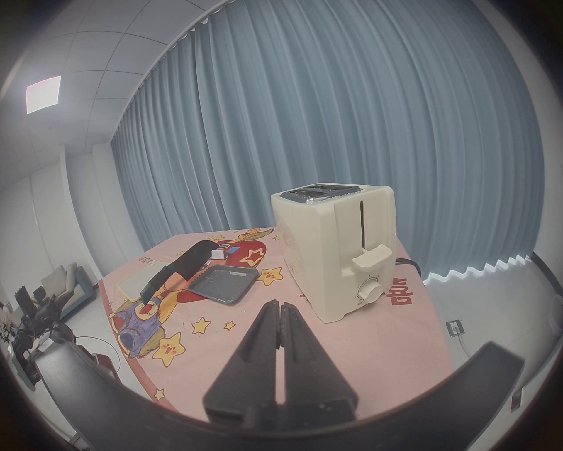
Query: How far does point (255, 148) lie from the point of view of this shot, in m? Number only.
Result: 1.007
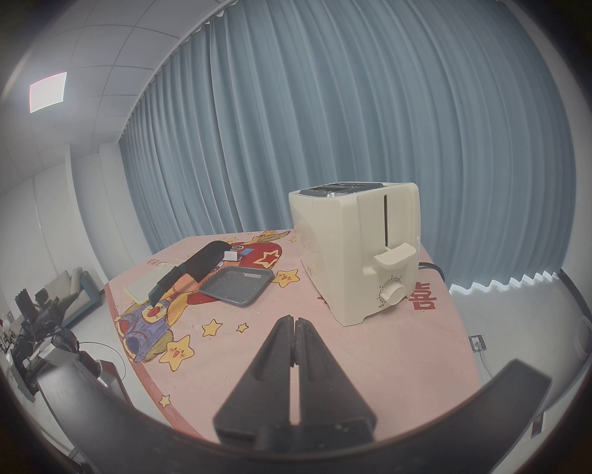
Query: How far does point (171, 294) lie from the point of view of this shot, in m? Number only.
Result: 0.333
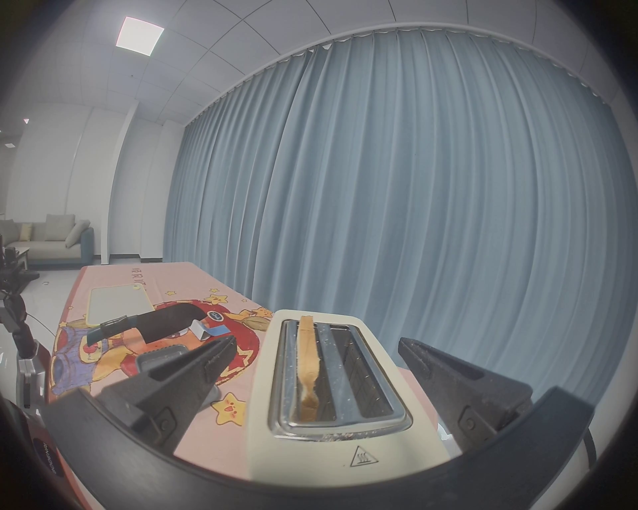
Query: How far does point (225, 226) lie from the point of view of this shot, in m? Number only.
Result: 1.506
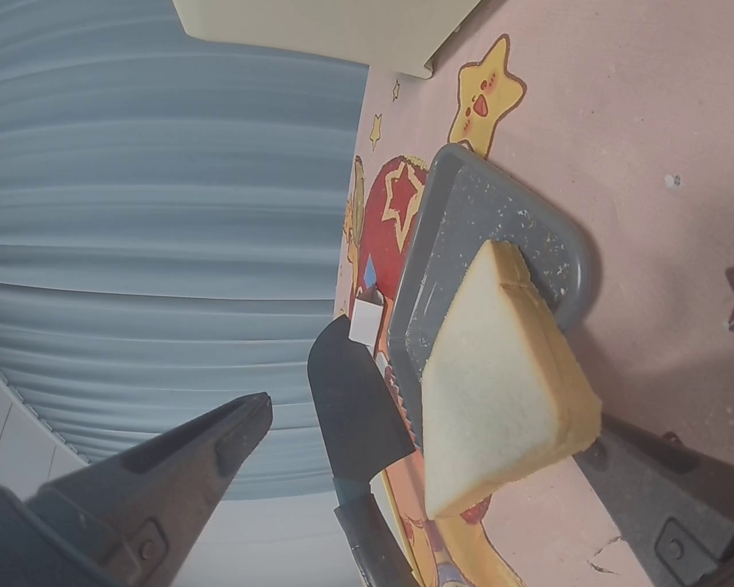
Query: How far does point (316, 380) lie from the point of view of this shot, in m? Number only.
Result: 0.269
